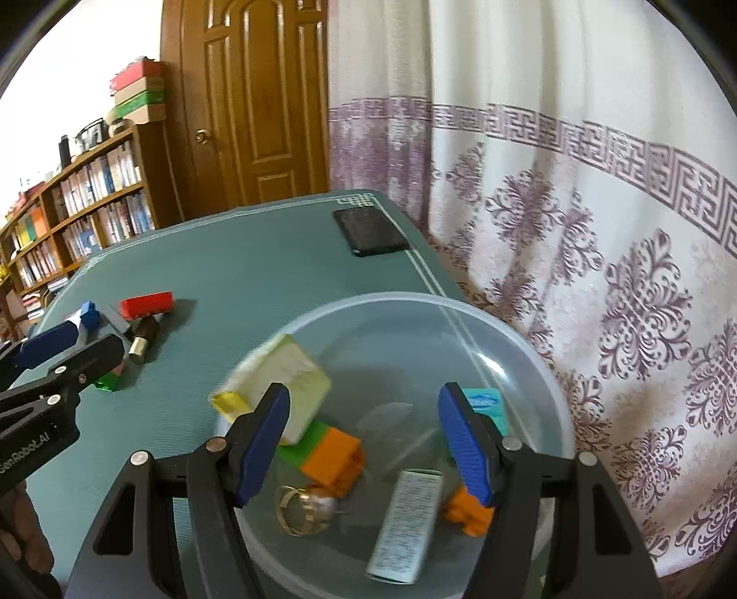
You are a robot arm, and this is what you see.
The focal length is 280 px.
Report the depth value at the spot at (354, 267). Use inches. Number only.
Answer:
13.5
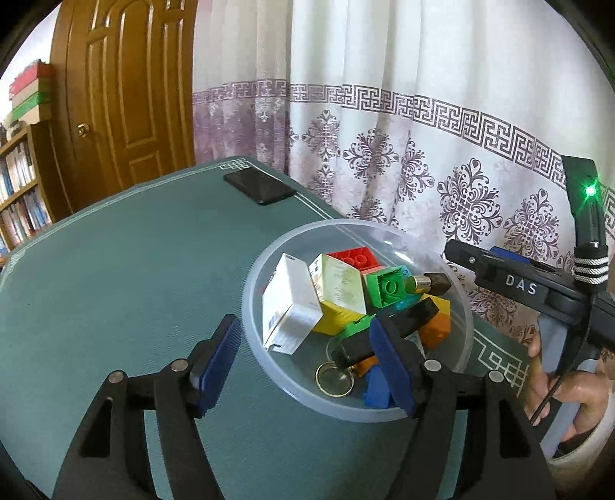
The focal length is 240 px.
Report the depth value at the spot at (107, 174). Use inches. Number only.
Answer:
34.2
